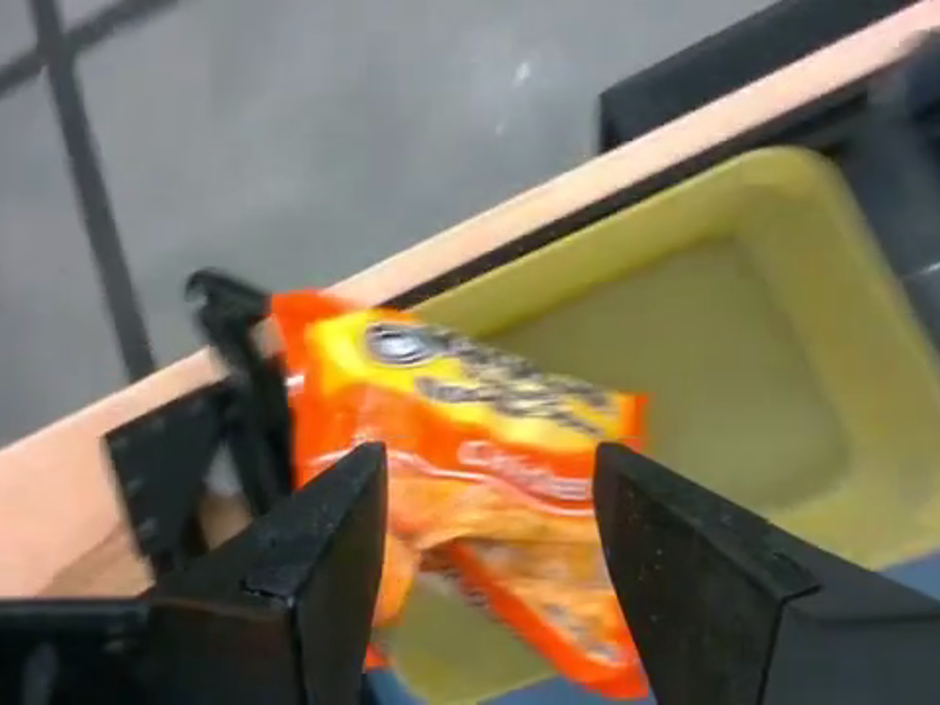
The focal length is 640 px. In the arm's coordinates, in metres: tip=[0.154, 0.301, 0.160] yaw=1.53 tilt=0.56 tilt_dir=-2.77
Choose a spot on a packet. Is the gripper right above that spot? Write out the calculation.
Packet: pixel (492, 427)
Spot straight below the gripper: (536, 466)
Gap right in the picture ≈ -0.012 m
Gap up in the picture ≈ 0.012 m
Picture right, in the arm's axes = (cos(yaw), sin(yaw)) = (cos(1.53), sin(1.53)) = (0.041, 0.999)
Picture up, in the arm's axes = (-sin(yaw), cos(yaw)) = (-0.999, 0.041)
Move = gap right × picture right + gap up × picture up = -0.012 × (0.041, 0.999) + 0.012 × (-0.999, 0.041) = (-0.012, -0.011) m
Target = tip + move = (0.154, 0.301) + (-0.012, -0.011) = (0.142, 0.290) m
Distance to move = √((-0.012)² + (-0.011)²) = 0.016 m
Lined up (within 0.02 m)? 0.016 < 0.02, so yes
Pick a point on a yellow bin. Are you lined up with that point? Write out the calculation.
Yellow bin: pixel (717, 302)
Spot straight below the gripper: (536, 466)
Gap right in the picture ≈ 0.066 m
Gap up in the picture ≈ 0.065 m
Picture right, in the arm's axes = (cos(yaw), sin(yaw)) = (cos(1.53), sin(1.53)) = (0.041, 0.999)
Picture up, in the arm's axes = (-sin(yaw), cos(yaw)) = (-0.999, 0.041)
Move = gap right × picture right + gap up × picture up = 0.066 × (0.041, 0.999) + 0.065 × (-0.999, 0.041) = (-0.062, 0.069) m
Target = tip + move = (0.154, 0.301) + (-0.062, 0.069) = (0.092, 0.370) m
Distance to move = √((-0.062)² + 0.069²) = 0.093 m
Lined up (within 0.02 m)? 0.093 ≥ 0.02, so no
